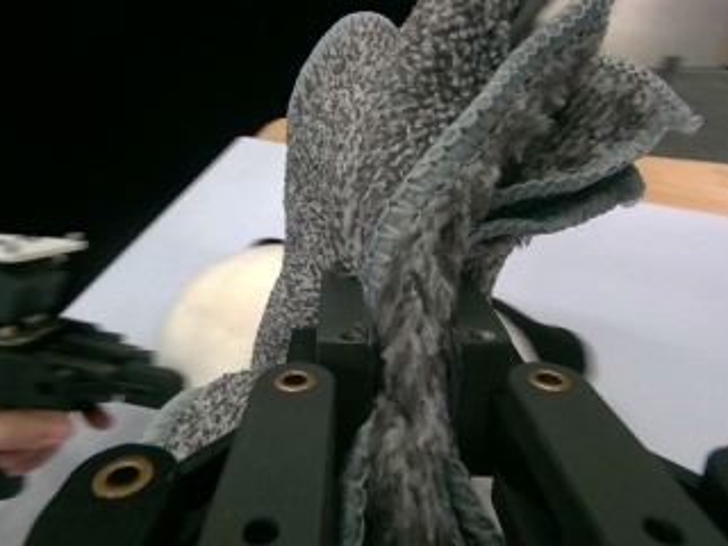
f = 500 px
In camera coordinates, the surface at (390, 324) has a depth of 0.081 m.
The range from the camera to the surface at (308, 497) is 0.051 m.
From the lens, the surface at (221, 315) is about 0.443 m away.
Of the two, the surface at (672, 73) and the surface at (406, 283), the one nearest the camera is the surface at (406, 283).
